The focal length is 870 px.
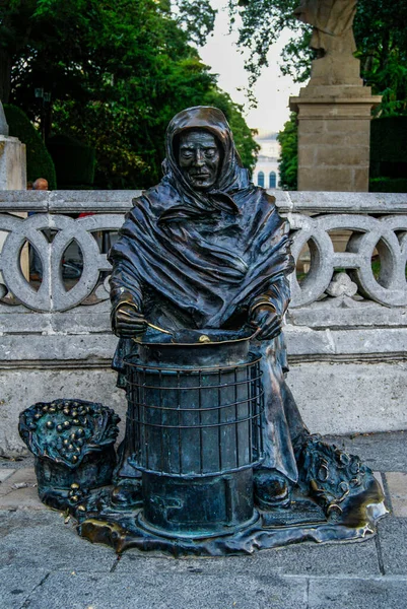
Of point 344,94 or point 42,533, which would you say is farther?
point 344,94

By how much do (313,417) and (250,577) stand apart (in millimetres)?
2217

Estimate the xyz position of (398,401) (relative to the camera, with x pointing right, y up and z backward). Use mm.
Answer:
(1339, -666, -6000)

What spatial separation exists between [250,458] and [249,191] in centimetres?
139

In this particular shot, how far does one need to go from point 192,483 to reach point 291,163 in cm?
3926

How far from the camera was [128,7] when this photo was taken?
72.8 ft

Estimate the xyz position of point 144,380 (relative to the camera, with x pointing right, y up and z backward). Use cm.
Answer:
(-27, -35, -404)

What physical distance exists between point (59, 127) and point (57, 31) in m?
10.2

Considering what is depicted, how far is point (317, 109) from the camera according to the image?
15.2m

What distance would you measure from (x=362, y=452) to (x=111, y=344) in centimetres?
178

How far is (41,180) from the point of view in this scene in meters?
10.1

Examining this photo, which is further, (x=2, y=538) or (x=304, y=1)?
(x=304, y=1)

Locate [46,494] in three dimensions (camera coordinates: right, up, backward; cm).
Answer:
(-87, -105, -482)

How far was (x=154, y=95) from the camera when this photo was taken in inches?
1045

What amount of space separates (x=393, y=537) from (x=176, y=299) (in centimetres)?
158

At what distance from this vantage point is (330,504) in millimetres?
4359

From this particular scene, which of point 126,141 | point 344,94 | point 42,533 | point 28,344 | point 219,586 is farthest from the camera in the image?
point 126,141

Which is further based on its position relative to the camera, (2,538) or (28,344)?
(28,344)

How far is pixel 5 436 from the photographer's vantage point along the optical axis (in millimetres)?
5805

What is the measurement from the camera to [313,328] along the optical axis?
5.86 m

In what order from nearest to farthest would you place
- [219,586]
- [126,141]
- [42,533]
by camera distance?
[219,586], [42,533], [126,141]

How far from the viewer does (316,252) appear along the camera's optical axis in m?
5.78

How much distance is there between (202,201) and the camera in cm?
442
